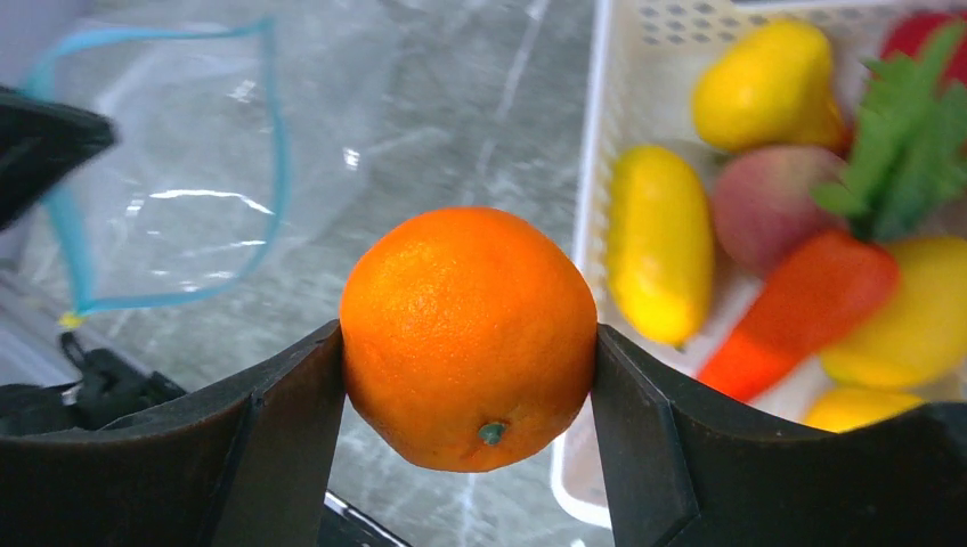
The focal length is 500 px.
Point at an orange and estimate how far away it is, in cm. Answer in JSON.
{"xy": [468, 316], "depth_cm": 11.5}
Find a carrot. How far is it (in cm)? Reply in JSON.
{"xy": [834, 282], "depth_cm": 22.3}
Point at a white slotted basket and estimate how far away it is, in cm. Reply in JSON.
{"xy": [659, 37], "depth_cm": 30.9}
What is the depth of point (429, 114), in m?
0.391
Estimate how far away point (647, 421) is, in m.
0.093
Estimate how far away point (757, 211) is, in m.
0.251
